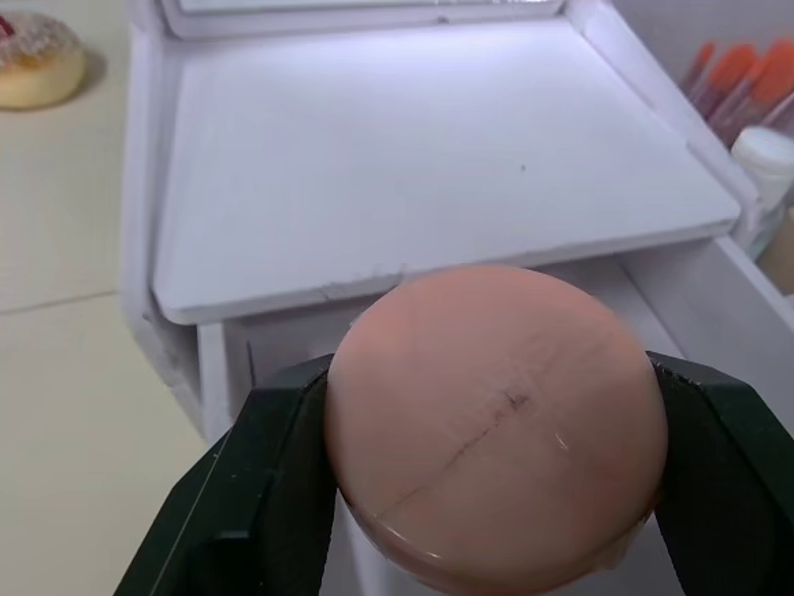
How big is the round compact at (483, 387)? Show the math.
Real span: about 5.6 cm
Opposite edges: (448, 271), (545, 590)
Apparent span = sqrt((545 - 448)^2 + (590 - 271)^2) = 333 px
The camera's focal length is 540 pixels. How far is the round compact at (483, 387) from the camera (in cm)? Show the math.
Distance from the camera = focal length * real span / apparent span = 540 * 5.6 / 333 = 9.1 cm
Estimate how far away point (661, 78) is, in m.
0.183
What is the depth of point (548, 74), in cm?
19.3
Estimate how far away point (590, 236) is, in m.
0.143
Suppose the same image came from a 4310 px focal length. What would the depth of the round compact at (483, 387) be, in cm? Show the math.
Distance from the camera = focal length * real span / apparent span = 4310 * 5.6 / 333 = 72.5 cm
